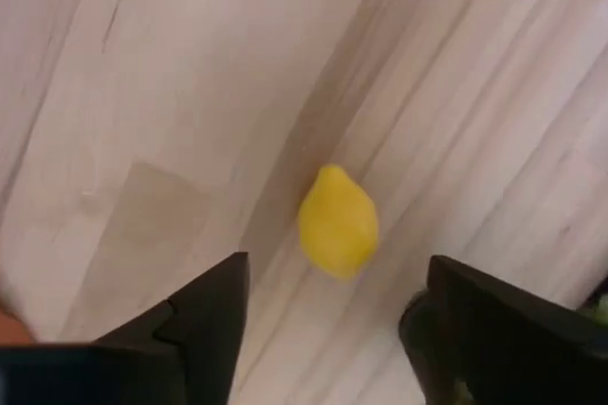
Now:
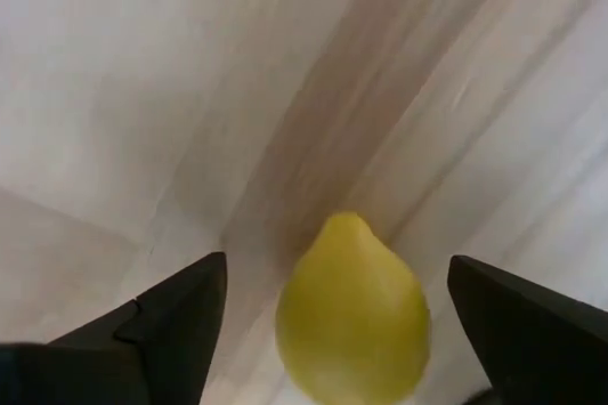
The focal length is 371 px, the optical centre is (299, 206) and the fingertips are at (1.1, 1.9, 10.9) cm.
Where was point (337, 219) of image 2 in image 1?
[326, 170]
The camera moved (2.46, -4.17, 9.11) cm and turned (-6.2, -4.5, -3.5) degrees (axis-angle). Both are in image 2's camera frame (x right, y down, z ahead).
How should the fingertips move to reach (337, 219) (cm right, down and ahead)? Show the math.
Same point in image 1: (326, 170)
Lens distortion: small
Without the rotation = (326, 170) rotated by (6.2, 4.5, 3.5) degrees = (360, 131)
Shift in y = 131 − 219 = -88 px
Pixels from centre = 131 − 206 = -75 px
Depth = (focal length × move down − pixels from centre × move ahead) ÷ shift = (371 × (-4.17) − (-75) × 9.11) ÷ (-88) = (-1547.07 − (-683.25)) ÷ (-88) = -863.82 ÷ (-88) = 9.8 cm
Right of the camera = (x − centre x) × depth ÷ focal length = (337 − 299) × 9.8 ÷ 371 = 1.0 cm
Down from the camera = (y − centre y) × depth ÷ focal length = (219 − 206) × 9.8 ÷ 371 = 0.3 cm
Offset = (right, down, depth) − fingertips = (1.0, 0.3, 9.8) − (1.1, 1.9, 10.9) = (-0.1, -1.6, -1.1) cm
Is that point where the fingertips would close? maybe
